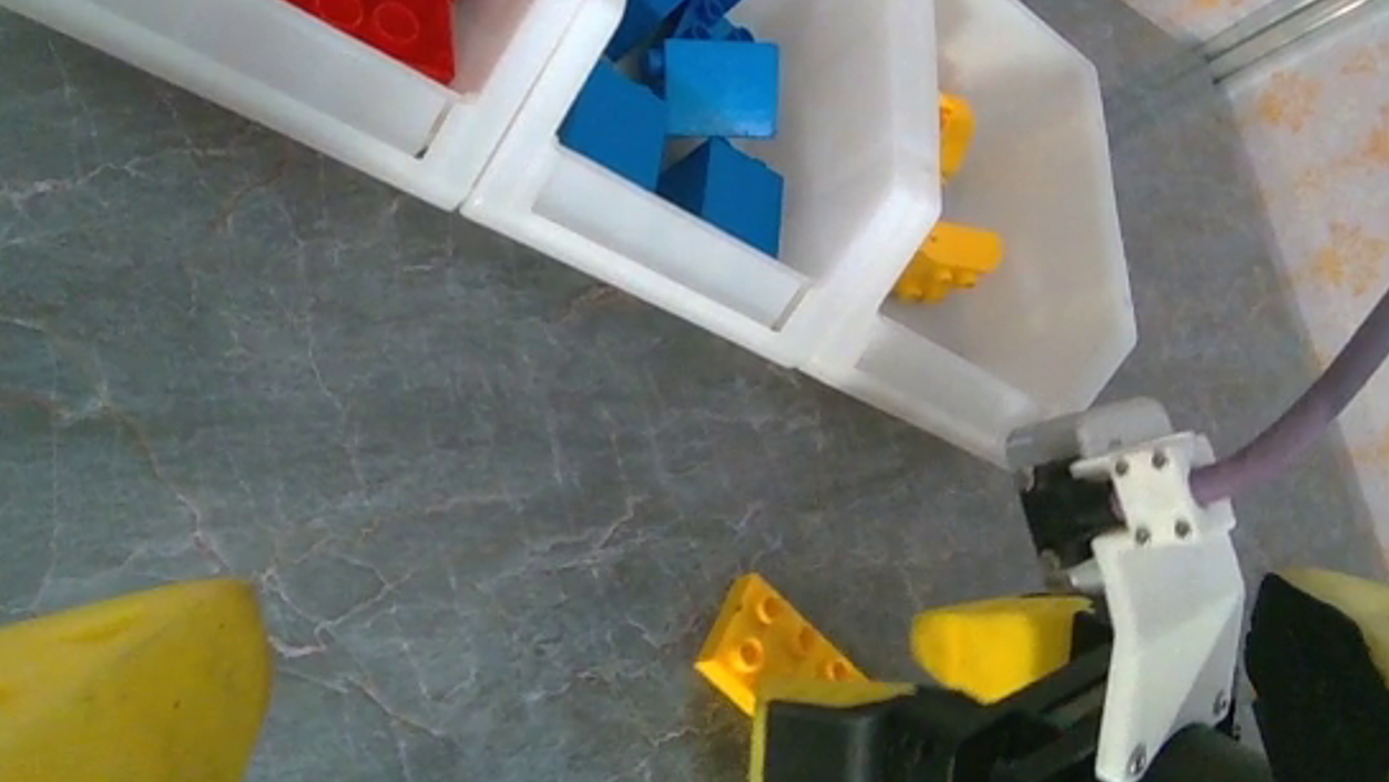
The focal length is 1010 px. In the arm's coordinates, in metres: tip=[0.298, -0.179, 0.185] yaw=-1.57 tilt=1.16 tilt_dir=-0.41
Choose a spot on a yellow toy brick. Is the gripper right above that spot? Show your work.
Yellow toy brick: pixel (759, 642)
Spot straight below the gripper: (203, 756)
Error right in the picture: about 0.140 m
Error up in the picture: about 0.037 m
Picture right, in the arm's axes = (cos(yaw), sin(yaw)) = (cos(-1.57), sin(-1.57)) = (0.001, -1.000)
Picture up, in the arm's axes = (-sin(yaw), cos(yaw)) = (1.000, 0.001)
Move = error right * picture right + error up * picture up = 0.140 * (0.001, -1.000) + 0.037 * (1.000, 0.001) = (0.037, -0.140) m
New position = tip + move = (0.298, -0.179) + (0.037, -0.140) = (0.335, -0.319) m
Distance to move = sqrt(0.037^2 + (-0.140)^2) = 0.145 m
Lined up (within 0.02 m)? 0.145 >= 0.02, so no
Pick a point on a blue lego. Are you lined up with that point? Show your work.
Blue lego: pixel (726, 187)
Spot straight below the gripper: (203, 756)
Error right in the picture: about 0.105 m
Error up in the picture: about 0.169 m
Picture right, in the arm's axes = (cos(yaw), sin(yaw)) = (cos(-1.57), sin(-1.57)) = (0.001, -1.000)
Picture up, in the arm's axes = (-sin(yaw), cos(yaw)) = (1.000, 0.001)
Move = error right * picture right + error up * picture up = 0.105 * (0.001, -1.000) + 0.169 * (1.000, 0.001) = (0.169, -0.105) m
New position = tip + move = (0.298, -0.179) + (0.169, -0.105) = (0.467, -0.284) m
Distance to move = sqrt(0.169^2 + (-0.105)^2) = 0.199 m
Lined up (within 0.02 m)? 0.199 >= 0.02, so no
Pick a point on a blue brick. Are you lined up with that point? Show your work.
Blue brick: pixel (718, 85)
Spot straight below the gripper: (203, 756)
Error right in the picture: about 0.095 m
Error up in the picture: about 0.200 m
Picture right, in the arm's axes = (cos(yaw), sin(yaw)) = (cos(-1.57), sin(-1.57)) = (0.001, -1.000)
Picture up, in the arm's axes = (-sin(yaw), cos(yaw)) = (1.000, 0.001)
Move = error right * picture right + error up * picture up = 0.095 * (0.001, -1.000) + 0.200 * (1.000, 0.001) = (0.200, -0.095) m
New position = tip + move = (0.298, -0.179) + (0.200, -0.095) = (0.498, -0.274) m
Distance to move = sqrt(0.200^2 + (-0.095)^2) = 0.221 m
Lined up (within 0.02 m)? 0.221 >= 0.02, so no
